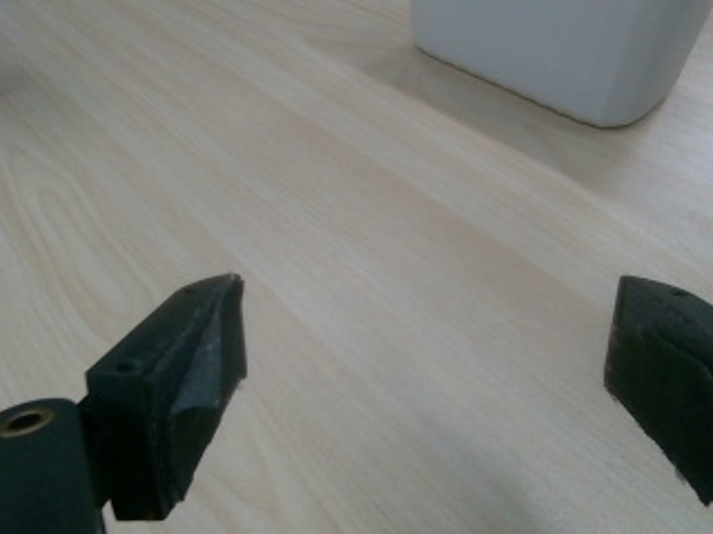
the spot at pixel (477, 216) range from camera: 20.8 centimetres.
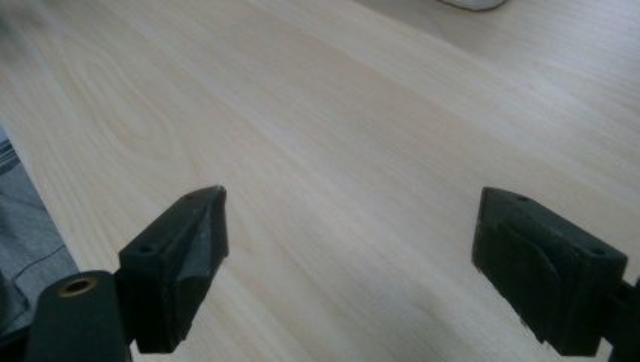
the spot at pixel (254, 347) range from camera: 13.0 centimetres.
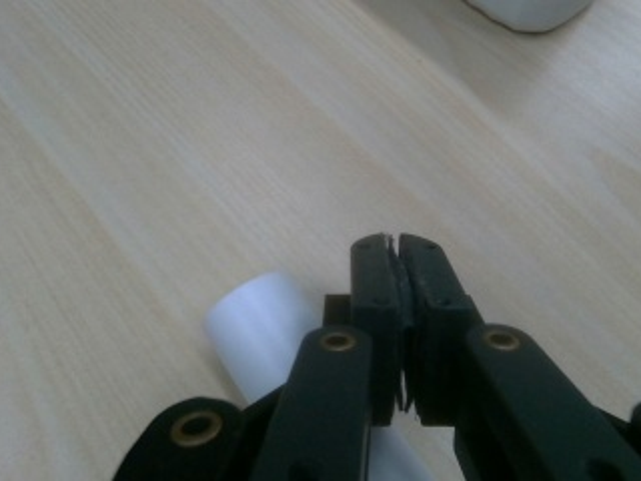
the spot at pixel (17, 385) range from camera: 12.3 centimetres.
